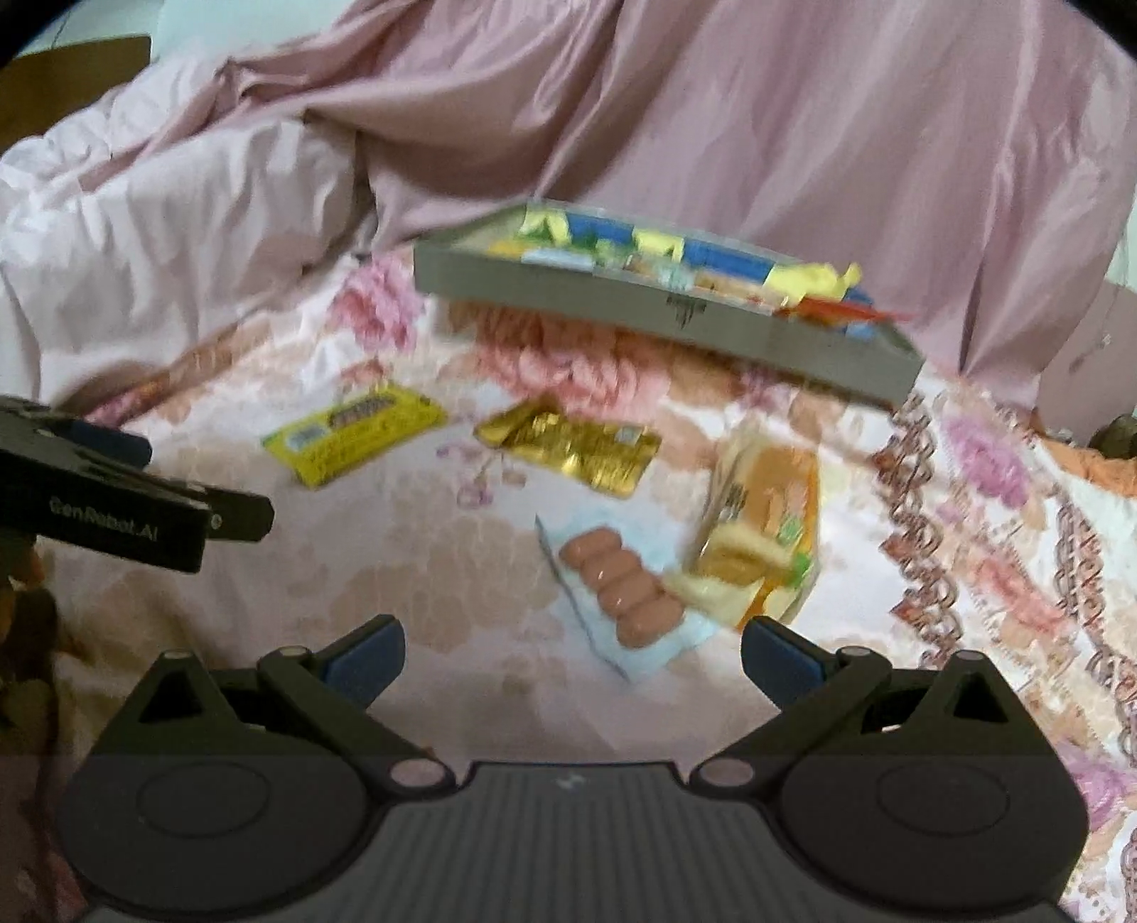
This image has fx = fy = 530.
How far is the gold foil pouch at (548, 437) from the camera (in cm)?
33.1
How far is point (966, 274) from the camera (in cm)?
53.4
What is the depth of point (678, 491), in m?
0.307
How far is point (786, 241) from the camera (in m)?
0.552
